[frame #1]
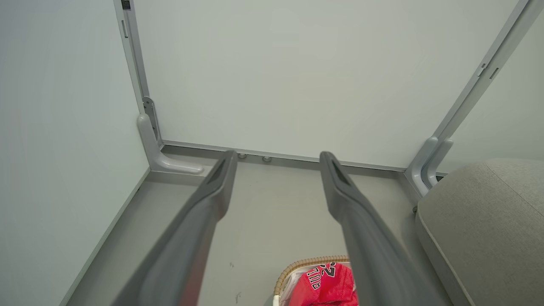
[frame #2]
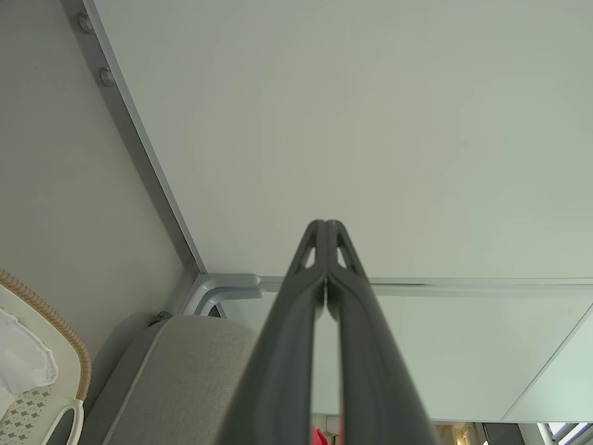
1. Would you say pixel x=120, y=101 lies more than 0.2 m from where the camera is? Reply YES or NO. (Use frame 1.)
YES.
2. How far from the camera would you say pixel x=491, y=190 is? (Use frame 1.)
0.417 m.
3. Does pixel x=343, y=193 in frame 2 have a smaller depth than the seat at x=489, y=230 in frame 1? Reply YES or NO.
NO.
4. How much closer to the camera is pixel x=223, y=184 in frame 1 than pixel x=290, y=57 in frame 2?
0.420 m.
